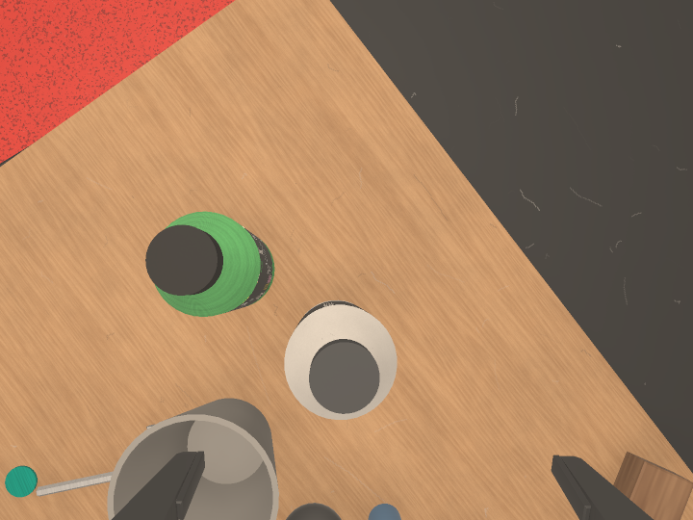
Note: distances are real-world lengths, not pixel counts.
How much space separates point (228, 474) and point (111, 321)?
129mm

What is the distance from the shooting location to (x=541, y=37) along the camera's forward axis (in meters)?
0.372

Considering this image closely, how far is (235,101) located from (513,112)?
197 mm

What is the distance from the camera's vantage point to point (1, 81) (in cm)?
99.6

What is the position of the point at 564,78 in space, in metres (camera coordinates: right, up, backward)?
(0.157, 0.131, -0.371)

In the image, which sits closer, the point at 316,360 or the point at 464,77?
the point at 316,360

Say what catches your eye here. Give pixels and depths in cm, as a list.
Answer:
- cup [227,461]: 34.3 cm
- bottle [340,361]: 21.7 cm
- hex key [76,482]: 33.7 cm
- coin [21,481]: 33.9 cm

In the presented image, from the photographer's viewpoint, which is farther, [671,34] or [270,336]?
[671,34]

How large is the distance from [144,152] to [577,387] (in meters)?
0.342

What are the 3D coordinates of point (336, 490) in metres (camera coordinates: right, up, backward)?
(-0.007, -0.156, -0.350)

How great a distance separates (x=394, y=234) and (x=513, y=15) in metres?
0.181

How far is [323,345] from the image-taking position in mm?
230

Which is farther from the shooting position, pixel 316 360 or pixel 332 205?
pixel 332 205

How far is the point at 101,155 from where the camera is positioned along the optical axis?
13.89 inches

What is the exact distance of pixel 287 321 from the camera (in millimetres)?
354

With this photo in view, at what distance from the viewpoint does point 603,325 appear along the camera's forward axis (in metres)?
0.364

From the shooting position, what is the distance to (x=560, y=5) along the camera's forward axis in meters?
0.374

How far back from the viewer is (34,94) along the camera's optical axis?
998 mm
